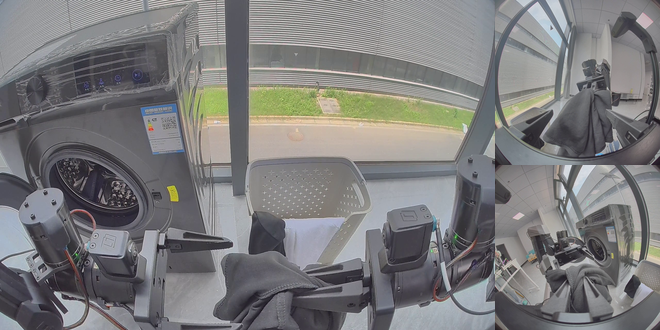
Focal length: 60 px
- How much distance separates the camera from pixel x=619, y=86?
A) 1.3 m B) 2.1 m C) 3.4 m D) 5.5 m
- B) 2.1 m
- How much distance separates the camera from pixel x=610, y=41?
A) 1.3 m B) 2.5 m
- A) 1.3 m
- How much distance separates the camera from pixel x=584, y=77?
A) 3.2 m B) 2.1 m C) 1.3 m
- B) 2.1 m
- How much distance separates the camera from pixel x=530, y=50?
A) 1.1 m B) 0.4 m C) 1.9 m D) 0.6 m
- D) 0.6 m
